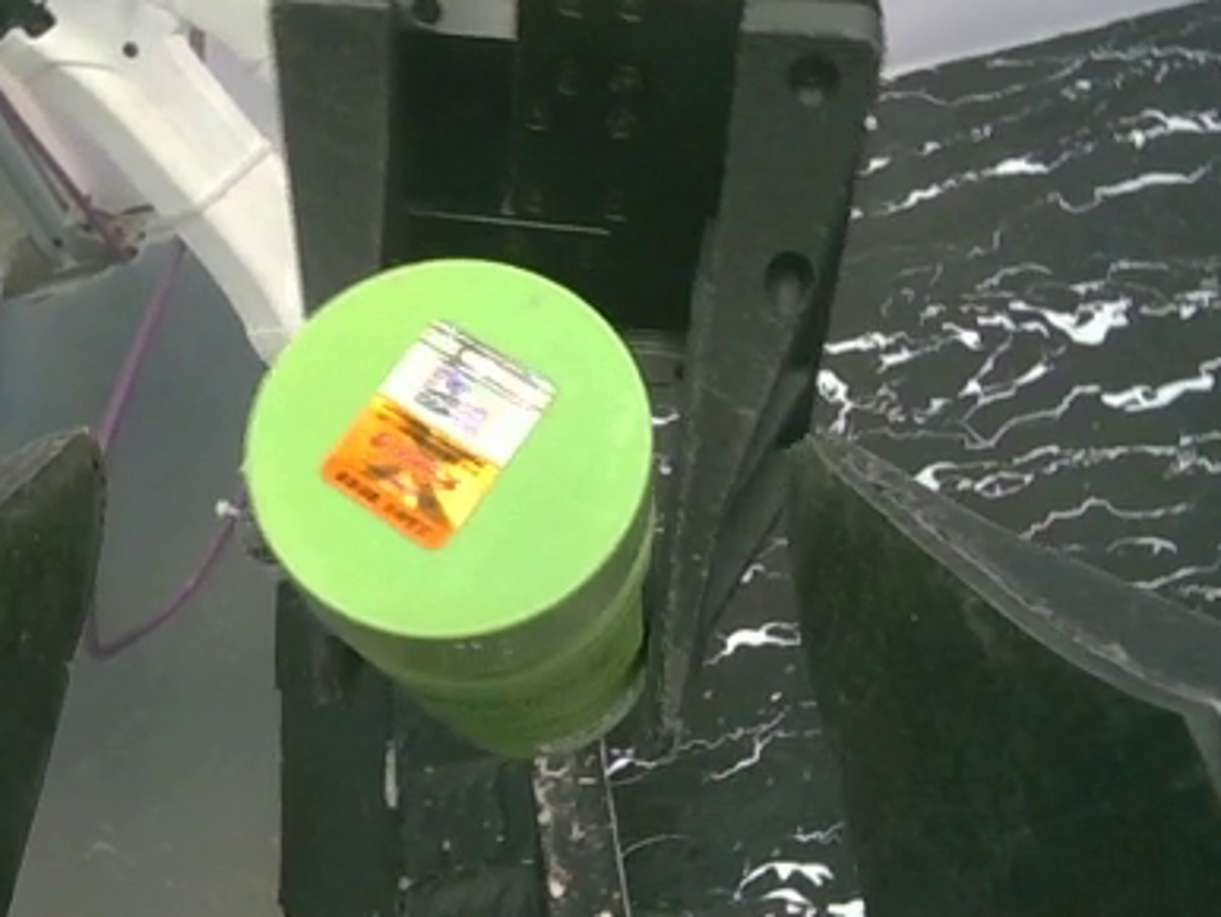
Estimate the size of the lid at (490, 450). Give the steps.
Real size ≈ 4.8 cm
Edge pixels: (248, 450), (650, 450)
Size in pixels = 650 − 248 = 402 px
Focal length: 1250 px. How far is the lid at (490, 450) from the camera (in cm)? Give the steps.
Depth = focal length × real size / size in pixels = 1250 × 4.8 / 402 = 14.9 cm
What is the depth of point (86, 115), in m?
0.53
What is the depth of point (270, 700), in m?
0.62
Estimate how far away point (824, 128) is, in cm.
19.6
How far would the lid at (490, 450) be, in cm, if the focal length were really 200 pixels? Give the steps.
Depth = focal length × real size / size in pixels = 200 × 4.8 / 402 = 2.4 cm
